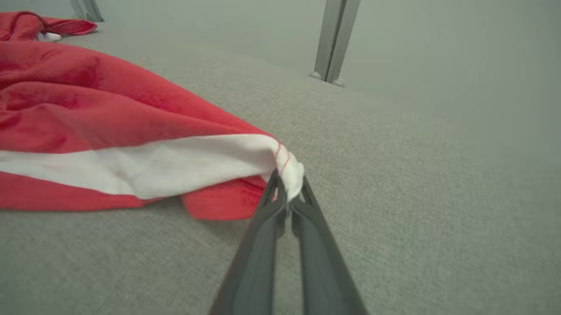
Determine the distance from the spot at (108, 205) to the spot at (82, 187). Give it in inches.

about 1.2 inches

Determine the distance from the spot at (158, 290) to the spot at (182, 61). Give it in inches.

about 12.1 inches

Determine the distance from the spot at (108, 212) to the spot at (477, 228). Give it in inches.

about 11.4 inches

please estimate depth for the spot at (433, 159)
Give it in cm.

about 22.2 centimetres

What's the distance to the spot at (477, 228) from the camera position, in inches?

about 6.7 inches

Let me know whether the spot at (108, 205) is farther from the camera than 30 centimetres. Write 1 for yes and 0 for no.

0

